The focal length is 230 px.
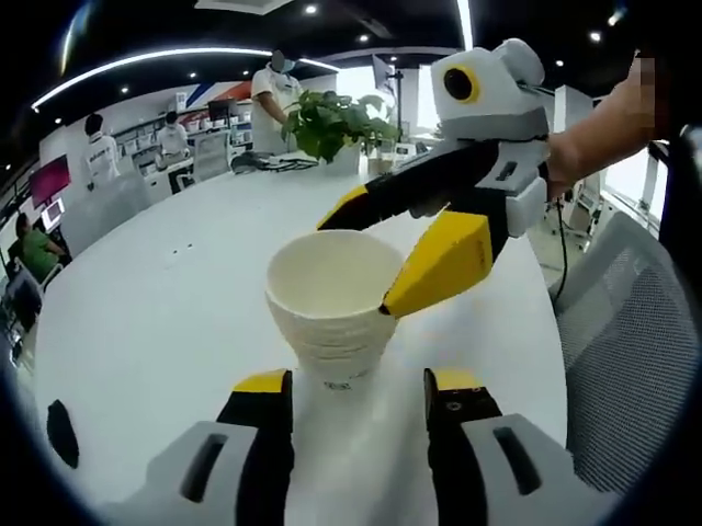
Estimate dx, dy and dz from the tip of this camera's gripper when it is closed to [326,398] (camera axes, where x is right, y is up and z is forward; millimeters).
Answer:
(-21, -59, 39)

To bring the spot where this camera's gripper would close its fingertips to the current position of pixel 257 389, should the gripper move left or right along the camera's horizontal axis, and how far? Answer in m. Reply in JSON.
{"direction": "left", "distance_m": 0.037}

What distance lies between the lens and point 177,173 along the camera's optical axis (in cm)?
196.1

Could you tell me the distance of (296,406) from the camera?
15.6cm

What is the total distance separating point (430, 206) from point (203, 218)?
1.754 ft

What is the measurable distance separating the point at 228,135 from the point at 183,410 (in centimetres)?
259.9

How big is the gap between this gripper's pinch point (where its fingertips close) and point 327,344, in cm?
3.1

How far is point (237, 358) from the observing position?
0.617ft

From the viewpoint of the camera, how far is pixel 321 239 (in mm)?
138

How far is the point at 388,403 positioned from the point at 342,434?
0.045m

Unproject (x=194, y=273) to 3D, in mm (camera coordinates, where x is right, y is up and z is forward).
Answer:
(-248, -16, 295)

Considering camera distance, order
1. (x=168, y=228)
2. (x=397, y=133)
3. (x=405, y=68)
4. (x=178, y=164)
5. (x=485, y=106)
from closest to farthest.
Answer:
1. (x=485, y=106)
2. (x=168, y=228)
3. (x=397, y=133)
4. (x=178, y=164)
5. (x=405, y=68)

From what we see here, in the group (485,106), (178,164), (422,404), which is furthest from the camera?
(178,164)

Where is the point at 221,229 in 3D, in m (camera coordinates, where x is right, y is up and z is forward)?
(-0.279, 0.070, 0.420)

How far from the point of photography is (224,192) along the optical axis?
661 mm

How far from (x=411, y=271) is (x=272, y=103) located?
5.151ft

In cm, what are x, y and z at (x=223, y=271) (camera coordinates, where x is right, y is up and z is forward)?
(-19.4, -1.2, 30.1)

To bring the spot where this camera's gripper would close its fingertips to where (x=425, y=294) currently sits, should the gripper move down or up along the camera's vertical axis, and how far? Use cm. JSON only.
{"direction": "up", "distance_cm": 3.8}

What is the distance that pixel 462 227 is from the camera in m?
0.084

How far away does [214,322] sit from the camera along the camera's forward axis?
8.74 inches

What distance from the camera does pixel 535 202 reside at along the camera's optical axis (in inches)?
3.42

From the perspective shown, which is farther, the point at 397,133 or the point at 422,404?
the point at 397,133

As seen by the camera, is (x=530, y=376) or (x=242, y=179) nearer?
(x=530, y=376)

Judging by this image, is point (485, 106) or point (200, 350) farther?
point (200, 350)

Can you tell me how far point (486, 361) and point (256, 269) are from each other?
30.6 centimetres

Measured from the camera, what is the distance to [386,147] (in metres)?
0.717

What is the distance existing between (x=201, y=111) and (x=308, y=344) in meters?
6.088
